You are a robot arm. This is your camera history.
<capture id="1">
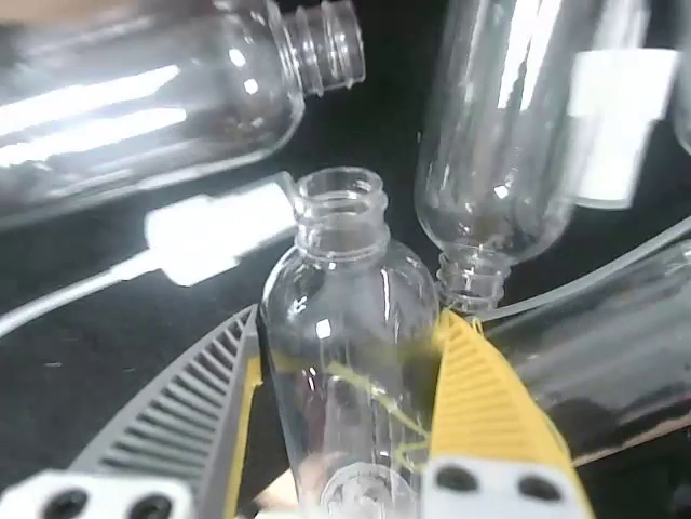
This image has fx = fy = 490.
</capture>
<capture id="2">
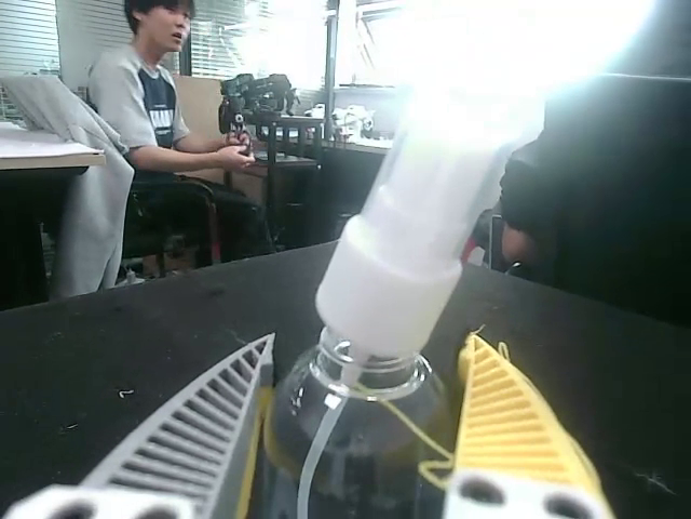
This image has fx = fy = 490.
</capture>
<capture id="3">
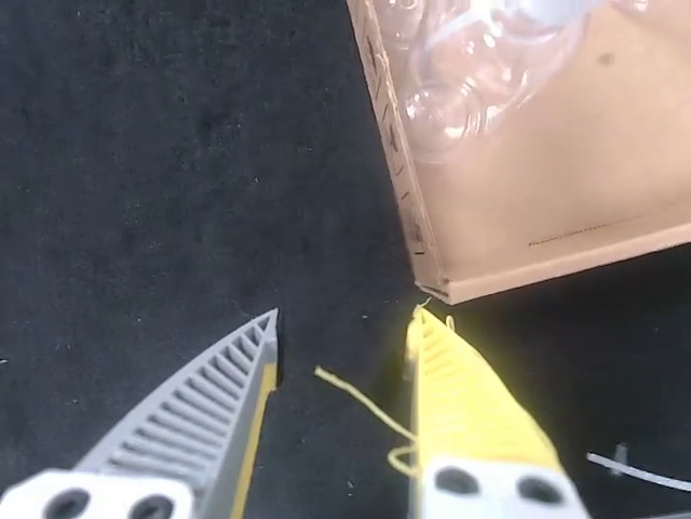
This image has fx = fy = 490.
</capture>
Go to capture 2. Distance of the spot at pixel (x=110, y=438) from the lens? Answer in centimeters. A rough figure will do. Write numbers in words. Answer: Twenty centimetres
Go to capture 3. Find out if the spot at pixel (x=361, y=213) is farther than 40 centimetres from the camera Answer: Nope
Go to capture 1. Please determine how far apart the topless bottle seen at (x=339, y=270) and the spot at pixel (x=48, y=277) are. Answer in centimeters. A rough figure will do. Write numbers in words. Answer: Eleven centimetres
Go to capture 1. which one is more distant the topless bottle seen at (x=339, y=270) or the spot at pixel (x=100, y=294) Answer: The spot at pixel (x=100, y=294)
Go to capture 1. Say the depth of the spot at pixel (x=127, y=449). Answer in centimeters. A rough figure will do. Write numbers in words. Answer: Eight centimetres
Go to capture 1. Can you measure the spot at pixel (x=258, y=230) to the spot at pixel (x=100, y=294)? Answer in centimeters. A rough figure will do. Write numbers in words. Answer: Six centimetres
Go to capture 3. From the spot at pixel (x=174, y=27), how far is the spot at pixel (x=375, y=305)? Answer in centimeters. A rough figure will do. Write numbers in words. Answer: Fifteen centimetres
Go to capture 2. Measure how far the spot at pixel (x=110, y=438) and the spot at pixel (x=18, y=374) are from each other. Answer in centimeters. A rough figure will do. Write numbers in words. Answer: Seven centimetres
